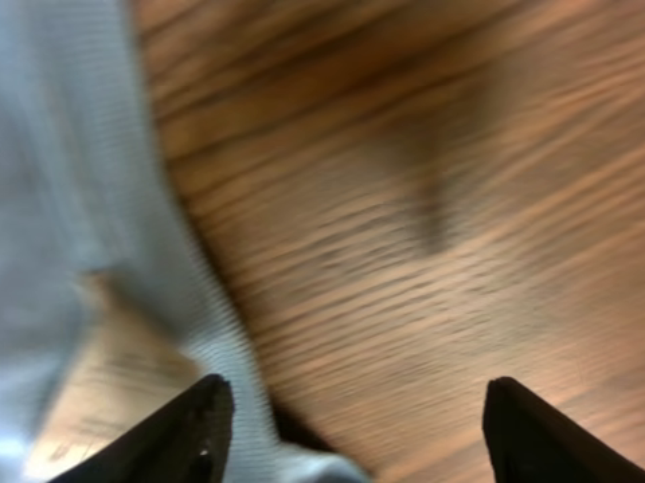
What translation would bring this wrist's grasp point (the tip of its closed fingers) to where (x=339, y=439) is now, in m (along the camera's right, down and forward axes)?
(-0.001, 0.036, 0.061)

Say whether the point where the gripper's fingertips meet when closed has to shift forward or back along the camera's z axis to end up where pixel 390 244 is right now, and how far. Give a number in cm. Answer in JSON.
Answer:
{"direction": "forward", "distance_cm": 2.2}

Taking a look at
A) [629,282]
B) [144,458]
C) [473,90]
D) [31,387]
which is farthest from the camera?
[31,387]

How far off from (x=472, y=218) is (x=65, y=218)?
105 millimetres

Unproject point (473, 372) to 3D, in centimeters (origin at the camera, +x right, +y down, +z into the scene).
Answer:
(4.9, 4.3, 13.8)

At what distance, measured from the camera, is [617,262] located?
0.383 feet

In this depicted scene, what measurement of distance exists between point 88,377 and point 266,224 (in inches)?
3.12

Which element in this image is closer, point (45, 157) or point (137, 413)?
point (45, 157)

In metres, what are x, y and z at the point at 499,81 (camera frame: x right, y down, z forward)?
(0.040, -0.037, 0.096)

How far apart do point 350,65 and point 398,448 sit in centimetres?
13.2

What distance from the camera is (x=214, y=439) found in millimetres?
87

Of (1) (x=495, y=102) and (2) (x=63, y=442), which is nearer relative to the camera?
(1) (x=495, y=102)

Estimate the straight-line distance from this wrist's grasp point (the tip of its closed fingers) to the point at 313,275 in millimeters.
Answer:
39

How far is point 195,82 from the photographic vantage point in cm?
9.9

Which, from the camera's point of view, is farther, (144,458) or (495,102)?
(495,102)

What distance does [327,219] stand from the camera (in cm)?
11.4

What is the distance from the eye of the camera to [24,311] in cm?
13.2

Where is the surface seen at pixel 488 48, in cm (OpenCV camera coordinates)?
(3.7, -4.2, 9.3)

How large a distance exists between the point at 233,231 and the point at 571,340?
108 mm

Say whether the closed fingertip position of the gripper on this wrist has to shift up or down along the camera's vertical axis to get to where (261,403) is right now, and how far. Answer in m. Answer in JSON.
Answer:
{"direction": "down", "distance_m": 0.019}

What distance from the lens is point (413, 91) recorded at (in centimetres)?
9.8

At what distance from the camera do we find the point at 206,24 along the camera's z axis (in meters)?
0.09

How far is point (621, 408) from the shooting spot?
0.14 metres

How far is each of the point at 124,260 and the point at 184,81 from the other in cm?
5.2

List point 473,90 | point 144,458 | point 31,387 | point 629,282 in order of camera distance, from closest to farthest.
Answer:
point 144,458 < point 473,90 < point 629,282 < point 31,387

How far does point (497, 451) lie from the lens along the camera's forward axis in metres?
0.09

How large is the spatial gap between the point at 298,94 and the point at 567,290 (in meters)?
0.09
